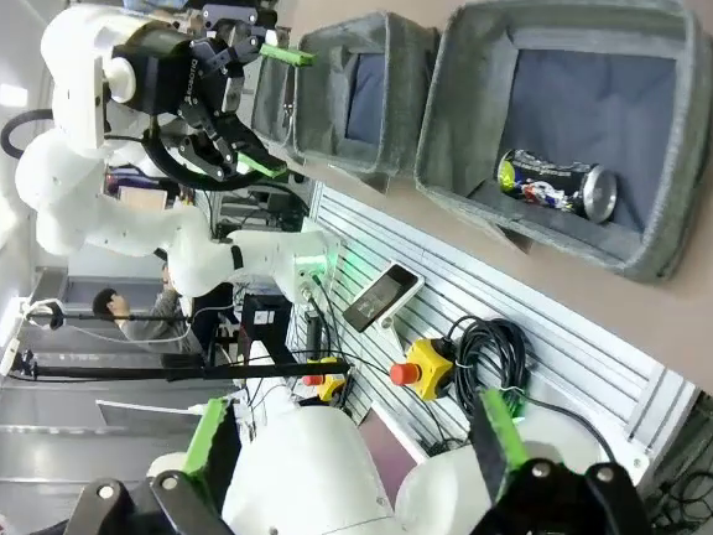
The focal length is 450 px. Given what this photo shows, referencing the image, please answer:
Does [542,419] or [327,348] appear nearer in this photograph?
[542,419]

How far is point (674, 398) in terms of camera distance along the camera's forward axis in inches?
15.76

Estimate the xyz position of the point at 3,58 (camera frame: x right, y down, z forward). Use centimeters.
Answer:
(-303.5, -183.5, 265.7)

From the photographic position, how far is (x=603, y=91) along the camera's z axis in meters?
0.359

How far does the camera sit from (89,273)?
17.761ft

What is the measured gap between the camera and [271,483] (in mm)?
336

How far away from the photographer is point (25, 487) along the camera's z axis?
87.82 inches

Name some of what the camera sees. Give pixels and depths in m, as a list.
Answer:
- can (558, 181): 0.368 m

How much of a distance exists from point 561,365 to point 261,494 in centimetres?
41.9

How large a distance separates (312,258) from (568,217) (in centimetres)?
77.6

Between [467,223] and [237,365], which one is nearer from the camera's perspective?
[467,223]

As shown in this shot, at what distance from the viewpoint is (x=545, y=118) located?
1.396 feet

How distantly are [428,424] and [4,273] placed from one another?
463.9cm

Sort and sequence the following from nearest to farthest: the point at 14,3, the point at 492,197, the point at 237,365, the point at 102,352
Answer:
the point at 492,197 < the point at 237,365 < the point at 14,3 < the point at 102,352

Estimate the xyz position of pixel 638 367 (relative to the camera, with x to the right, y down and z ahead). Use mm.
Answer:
(337, 117, 448)

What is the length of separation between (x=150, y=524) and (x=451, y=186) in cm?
47.1

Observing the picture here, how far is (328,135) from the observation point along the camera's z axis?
0.805m

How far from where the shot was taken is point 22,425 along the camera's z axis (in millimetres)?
2701
